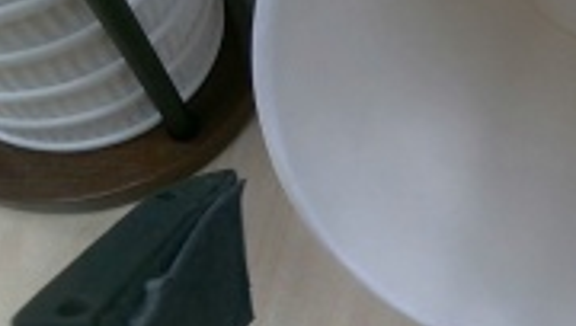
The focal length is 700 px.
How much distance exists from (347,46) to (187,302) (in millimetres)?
42

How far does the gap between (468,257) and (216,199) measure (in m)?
0.042

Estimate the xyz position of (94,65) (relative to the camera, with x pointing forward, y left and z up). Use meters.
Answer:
(0.168, 0.042, 0.022)

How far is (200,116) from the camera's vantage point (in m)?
0.202

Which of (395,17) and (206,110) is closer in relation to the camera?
(395,17)

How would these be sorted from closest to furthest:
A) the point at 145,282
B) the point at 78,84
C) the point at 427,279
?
the point at 145,282 < the point at 427,279 < the point at 78,84

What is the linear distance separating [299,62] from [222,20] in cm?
11.7

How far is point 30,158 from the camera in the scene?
20.2cm

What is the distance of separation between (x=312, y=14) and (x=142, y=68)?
79mm

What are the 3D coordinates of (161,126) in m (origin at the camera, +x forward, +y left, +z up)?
(0.202, 0.033, 0.010)

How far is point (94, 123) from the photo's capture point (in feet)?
0.618

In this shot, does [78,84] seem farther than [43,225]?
No

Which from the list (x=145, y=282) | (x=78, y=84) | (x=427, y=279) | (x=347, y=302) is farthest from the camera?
(x=347, y=302)

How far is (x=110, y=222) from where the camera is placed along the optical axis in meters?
0.205

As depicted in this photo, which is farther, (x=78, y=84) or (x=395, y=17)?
(x=78, y=84)

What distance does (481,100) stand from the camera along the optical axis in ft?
0.386

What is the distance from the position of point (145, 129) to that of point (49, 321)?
13.3 centimetres

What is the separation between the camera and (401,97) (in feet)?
0.365

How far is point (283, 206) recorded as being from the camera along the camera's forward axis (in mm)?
202

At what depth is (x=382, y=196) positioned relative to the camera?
0.355 feet

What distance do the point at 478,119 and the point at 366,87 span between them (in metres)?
0.023

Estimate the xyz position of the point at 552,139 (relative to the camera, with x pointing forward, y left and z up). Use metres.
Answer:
(0.116, -0.046, 0.004)

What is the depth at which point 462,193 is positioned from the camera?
113 mm
